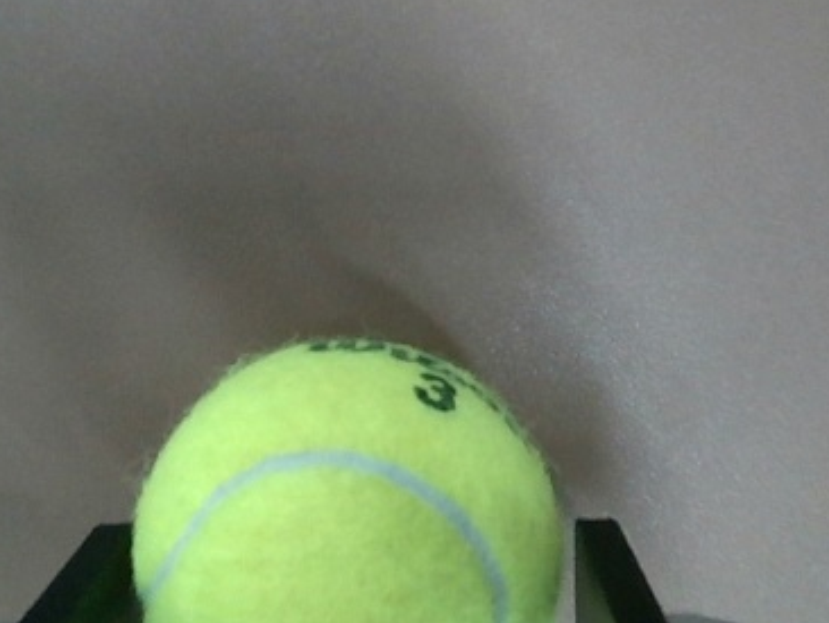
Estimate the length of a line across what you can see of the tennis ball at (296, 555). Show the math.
Actual size ≈ 5.9 cm
Opposite edges: (132, 555), (560, 555)
Size in pixels = 560 − 132 = 428 px
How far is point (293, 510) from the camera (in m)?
0.108
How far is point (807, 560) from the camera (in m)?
0.167
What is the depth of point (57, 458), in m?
0.164
